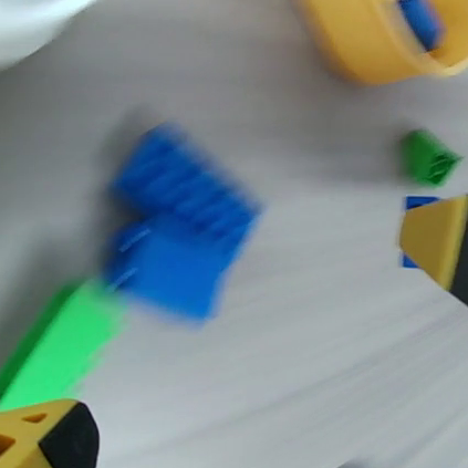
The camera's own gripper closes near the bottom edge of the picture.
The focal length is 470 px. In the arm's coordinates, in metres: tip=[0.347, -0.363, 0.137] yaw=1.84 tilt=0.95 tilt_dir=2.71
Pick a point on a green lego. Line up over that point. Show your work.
Green lego: at (53, 357)
Spot straight below the gripper: (91, 370)
Offset right in the image ≈ -0.026 m
Offset up in the image ≈ 0.009 m
Image right, in the arm's axes = (cos(yaw), sin(yaw)) = (cos(1.84), sin(1.84)) = (-0.266, 0.964)
Image up, in the arm's axes = (-sin(yaw), cos(yaw)) = (-0.964, -0.266)
Move = offset right × image right + offset up × image up = -0.026 × (-0.266, 0.964) + 0.009 × (-0.964, -0.266) = (-0.002, -0.027) m
Target = tip + move = (0.347, -0.363) + (-0.002, -0.027) = (0.345, -0.390) m
Length of the move = √((-0.002)² + (-0.027)²) = 0.027 m
Lined up already (within 0.02 m)? 0.027 ≥ 0.02, so no
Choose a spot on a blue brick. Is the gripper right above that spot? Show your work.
Blue brick: at (167, 177)
Spot straight below the gripper: (91, 370)
Offset right in the image ≈ 0.021 m
Offset up in the image ≈ 0.081 m
Image right, in the arm's axes = (cos(yaw), sin(yaw)) = (cos(1.84), sin(1.84)) = (-0.266, 0.964)
Image up, in the arm's axes = (-sin(yaw), cos(yaw)) = (-0.964, -0.266)
Move = offset right × image right + offset up × image up = 0.021 × (-0.266, 0.964) + 0.081 × (-0.964, -0.266) = (-0.084, -0.001) m
Target = tip + move = (0.347, -0.363) + (-0.084, -0.001) = (0.263, -0.364) m
Length of the move = √((-0.084)² + (-0.001)²) = 0.084 m
Lined up (within 0.02 m)? 0.084 ≥ 0.02, so no
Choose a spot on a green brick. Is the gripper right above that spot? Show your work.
Green brick: at (428, 160)
Spot straight below the gripper: (91, 370)
Offset right in the image ≈ 0.219 m
Offset up in the image ≈ 0.131 m
Image right, in the arm's axes = (cos(yaw), sin(yaw)) = (cos(1.84), sin(1.84)) = (-0.266, 0.964)
Image up, in the arm's axes = (-sin(yaw), cos(yaw)) = (-0.964, -0.266)
Move = offset right × image right + offset up × image up = 0.219 × (-0.266, 0.964) + 0.131 × (-0.964, -0.266) = (-0.185, 0.176) m
Target = tip + move = (0.347, -0.363) + (-0.185, 0.176) = (0.162, -0.187) m
Length of the move = √((-0.185)² + 0.176²) = 0.255 m
Lined up (within 0.02 m)? 0.255 ≥ 0.02, so no
